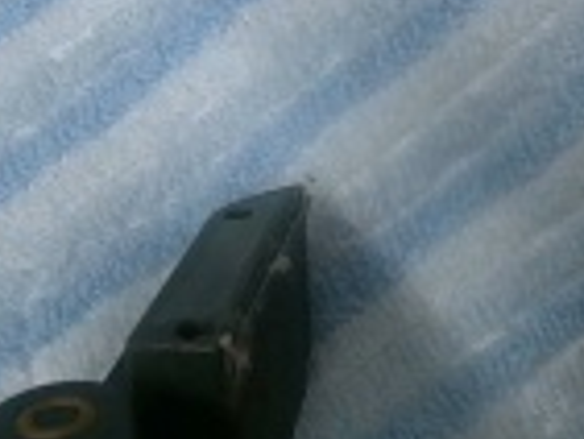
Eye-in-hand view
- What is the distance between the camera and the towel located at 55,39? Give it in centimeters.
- ~12.2 centimeters
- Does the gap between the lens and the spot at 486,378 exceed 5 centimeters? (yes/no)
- yes
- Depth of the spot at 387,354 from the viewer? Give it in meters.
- ~0.095 meters
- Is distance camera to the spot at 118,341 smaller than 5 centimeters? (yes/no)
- no
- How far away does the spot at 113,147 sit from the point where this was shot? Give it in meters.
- ~0.113 meters
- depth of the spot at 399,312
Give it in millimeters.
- ~96 millimeters
